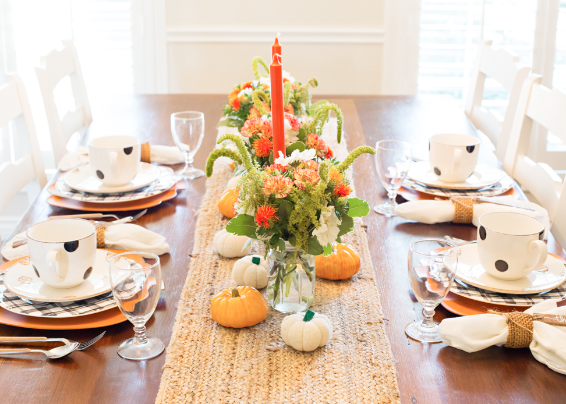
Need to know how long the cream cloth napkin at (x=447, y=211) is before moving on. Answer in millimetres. Estimated 305 millimetres.
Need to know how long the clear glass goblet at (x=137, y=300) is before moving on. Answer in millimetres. Estimated 161 millimetres.
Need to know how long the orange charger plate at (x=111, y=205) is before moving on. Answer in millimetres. Estimated 269 millimetres.
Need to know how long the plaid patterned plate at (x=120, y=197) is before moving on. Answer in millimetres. Estimated 259 millimetres.
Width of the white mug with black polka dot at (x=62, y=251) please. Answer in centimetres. I'd say 10.7 centimetres.
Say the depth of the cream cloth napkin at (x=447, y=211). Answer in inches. Around 65.9 inches.
